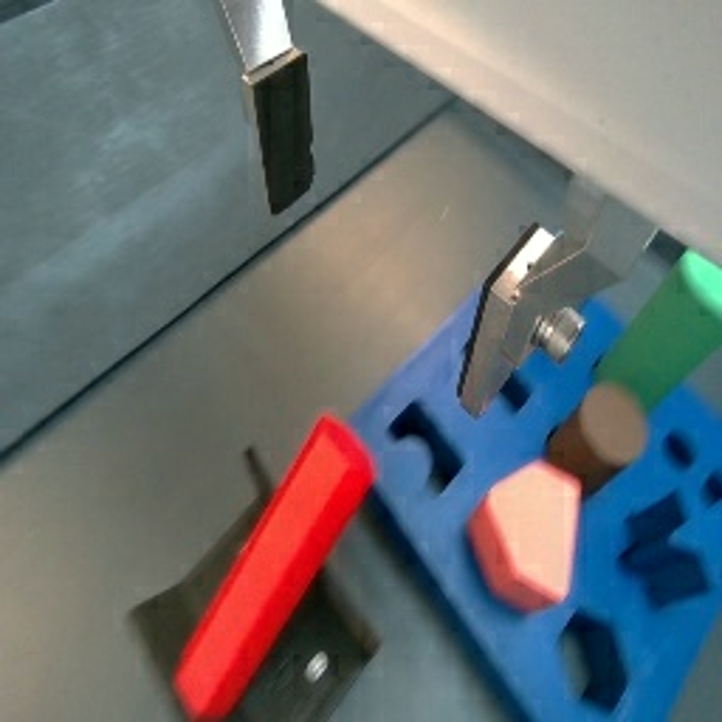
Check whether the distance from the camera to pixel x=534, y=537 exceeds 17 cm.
yes
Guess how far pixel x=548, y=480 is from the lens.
25.4 cm
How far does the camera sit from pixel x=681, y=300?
25.9 cm
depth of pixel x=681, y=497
25.5 cm
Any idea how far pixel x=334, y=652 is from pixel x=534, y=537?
14.7 cm
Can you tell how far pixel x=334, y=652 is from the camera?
29.7 cm
